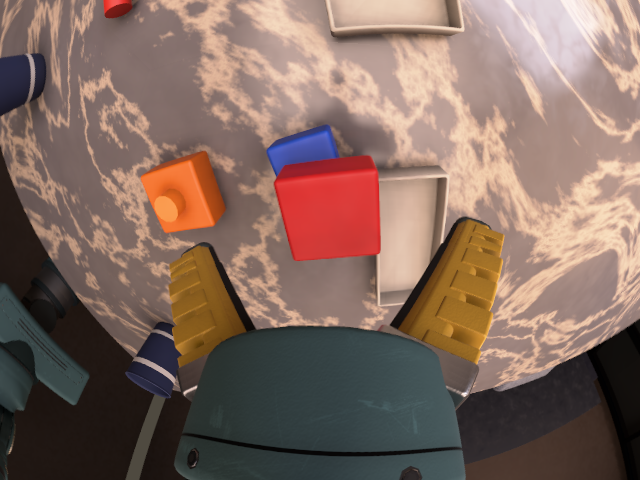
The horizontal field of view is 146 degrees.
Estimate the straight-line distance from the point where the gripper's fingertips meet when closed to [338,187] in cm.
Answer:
4.2

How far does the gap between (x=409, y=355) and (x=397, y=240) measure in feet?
0.631

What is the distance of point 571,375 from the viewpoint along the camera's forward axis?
0.757 metres

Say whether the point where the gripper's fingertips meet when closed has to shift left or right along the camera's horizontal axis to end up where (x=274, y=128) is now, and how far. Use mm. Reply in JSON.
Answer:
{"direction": "left", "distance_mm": 40}

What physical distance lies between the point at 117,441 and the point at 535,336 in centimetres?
296.3

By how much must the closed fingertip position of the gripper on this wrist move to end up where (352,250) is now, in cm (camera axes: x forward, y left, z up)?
(4.4, -1.6, 0.1)

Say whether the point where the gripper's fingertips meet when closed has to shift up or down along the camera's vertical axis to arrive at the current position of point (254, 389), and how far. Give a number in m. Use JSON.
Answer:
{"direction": "down", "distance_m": 0.017}

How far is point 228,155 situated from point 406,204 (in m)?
0.155

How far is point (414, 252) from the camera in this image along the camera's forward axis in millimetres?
233

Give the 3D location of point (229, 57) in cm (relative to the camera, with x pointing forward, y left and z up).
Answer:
(14.5, 6.7, 13.6)

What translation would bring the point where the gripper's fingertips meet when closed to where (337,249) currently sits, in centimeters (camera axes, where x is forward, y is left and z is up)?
(4.5, -0.6, 0.2)

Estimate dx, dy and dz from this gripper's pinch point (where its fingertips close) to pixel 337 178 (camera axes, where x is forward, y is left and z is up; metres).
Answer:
(0.017, -0.004, 0.041)

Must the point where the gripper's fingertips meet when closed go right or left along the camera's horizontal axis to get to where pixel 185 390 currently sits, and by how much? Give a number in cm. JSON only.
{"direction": "left", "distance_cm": 4.0}

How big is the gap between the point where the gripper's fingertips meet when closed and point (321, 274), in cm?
14.5

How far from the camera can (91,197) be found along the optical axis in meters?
0.220

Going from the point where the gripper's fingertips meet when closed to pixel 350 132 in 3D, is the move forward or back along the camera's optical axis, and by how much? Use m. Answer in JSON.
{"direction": "forward", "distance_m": 0.059}

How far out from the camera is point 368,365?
39 millimetres

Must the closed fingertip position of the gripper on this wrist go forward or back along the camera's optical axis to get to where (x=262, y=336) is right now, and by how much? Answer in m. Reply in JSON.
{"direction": "back", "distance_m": 0.073}

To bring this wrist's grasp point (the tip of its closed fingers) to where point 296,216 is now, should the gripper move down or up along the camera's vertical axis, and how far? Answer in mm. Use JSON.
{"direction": "up", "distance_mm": 22}

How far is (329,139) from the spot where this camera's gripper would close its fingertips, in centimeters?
8.1
